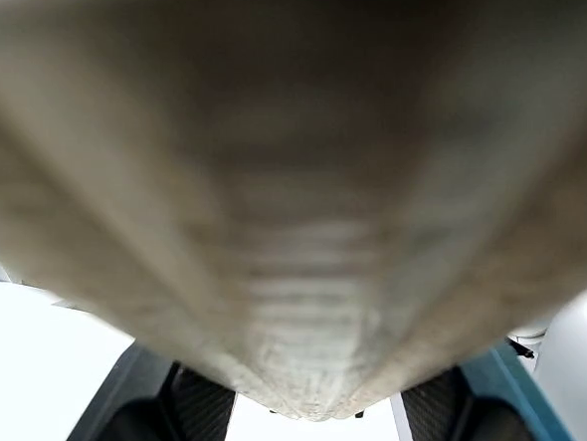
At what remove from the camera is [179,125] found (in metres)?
0.04

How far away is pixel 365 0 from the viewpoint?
0.03m

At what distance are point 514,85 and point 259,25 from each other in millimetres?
27

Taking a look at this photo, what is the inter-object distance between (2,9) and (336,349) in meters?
0.06

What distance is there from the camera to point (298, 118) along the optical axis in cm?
3.4

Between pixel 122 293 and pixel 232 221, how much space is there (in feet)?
0.08

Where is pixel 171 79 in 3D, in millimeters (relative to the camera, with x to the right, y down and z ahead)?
(-13, -15, 34)

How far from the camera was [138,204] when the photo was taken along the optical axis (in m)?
0.04

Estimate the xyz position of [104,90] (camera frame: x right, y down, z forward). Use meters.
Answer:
(-0.021, -0.014, 0.035)

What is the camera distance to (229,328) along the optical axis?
52 millimetres

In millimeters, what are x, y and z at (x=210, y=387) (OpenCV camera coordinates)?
(-19, 38, 66)

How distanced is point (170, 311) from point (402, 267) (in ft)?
0.12

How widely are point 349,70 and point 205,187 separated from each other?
0.02 m

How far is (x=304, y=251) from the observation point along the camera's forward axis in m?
0.04

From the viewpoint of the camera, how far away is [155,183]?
0.125 feet

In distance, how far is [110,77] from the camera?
0.113ft

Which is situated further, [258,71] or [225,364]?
[225,364]

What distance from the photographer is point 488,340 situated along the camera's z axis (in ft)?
0.17

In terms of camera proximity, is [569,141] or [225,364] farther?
[225,364]
